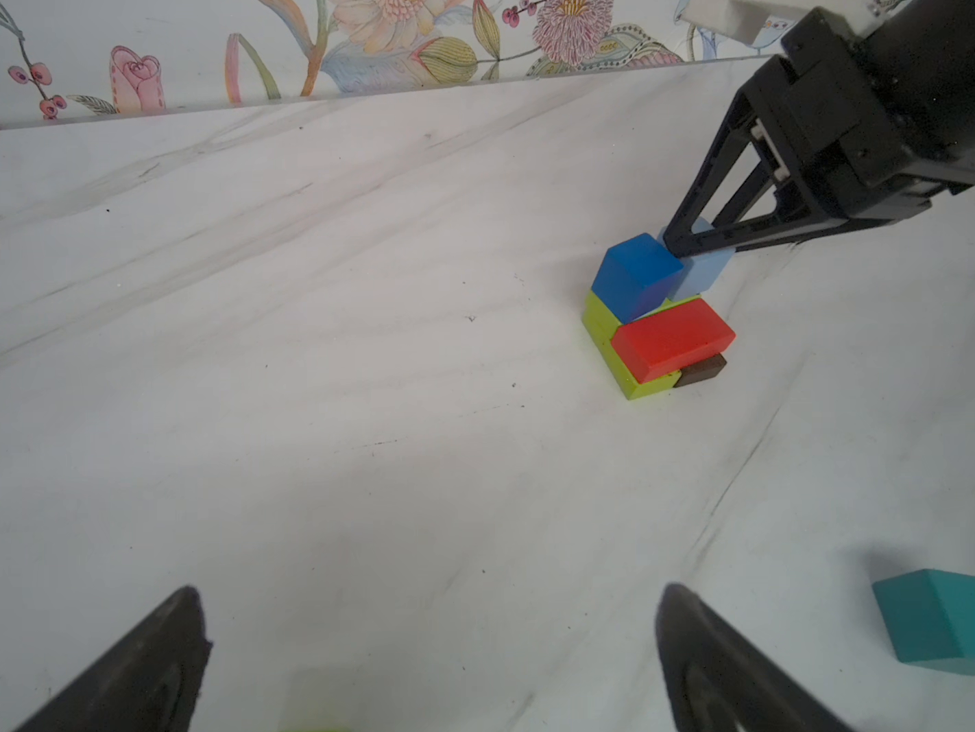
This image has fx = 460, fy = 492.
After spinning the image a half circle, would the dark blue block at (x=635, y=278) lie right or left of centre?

left

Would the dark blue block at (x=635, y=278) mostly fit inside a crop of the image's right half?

yes

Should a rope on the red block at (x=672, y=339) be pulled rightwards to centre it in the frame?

no

